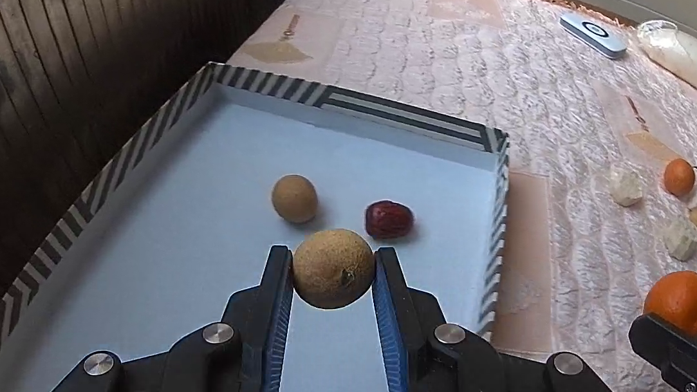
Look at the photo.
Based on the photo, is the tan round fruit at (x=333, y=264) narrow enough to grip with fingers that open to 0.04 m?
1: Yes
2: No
1: Yes
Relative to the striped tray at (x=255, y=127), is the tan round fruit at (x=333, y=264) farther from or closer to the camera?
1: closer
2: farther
1: closer
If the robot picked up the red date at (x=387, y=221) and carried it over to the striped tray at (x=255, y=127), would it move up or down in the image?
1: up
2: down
1: up
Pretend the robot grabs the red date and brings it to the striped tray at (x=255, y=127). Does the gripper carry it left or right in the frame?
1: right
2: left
2: left
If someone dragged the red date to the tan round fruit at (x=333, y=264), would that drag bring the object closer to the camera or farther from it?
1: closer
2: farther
1: closer
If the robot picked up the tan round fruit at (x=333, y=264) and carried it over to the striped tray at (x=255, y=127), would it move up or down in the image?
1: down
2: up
2: up
